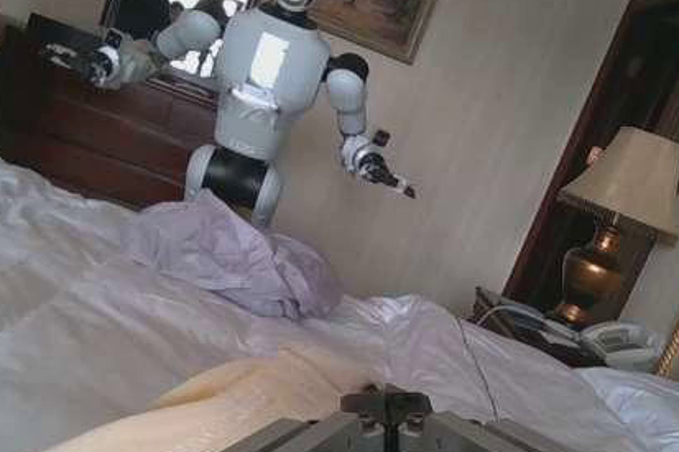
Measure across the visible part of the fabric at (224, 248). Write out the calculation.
True size ≈ 44.5 cm
Edges: (142, 213), (340, 297)
Size in pixels = sqrt((340 - 142)^2 + (297 - 213)^2) = 215 px
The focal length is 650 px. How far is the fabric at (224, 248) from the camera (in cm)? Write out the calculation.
Depth = focal length * true size / size in pixels = 650 * 44.5 / 215 = 134.5 cm
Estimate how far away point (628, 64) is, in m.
3.32
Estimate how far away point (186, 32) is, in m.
1.72
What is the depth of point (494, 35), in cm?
337.7
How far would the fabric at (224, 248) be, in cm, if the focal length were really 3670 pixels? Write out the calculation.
Depth = focal length * true size / size in pixels = 3670 * 44.5 / 215 = 759.6 cm
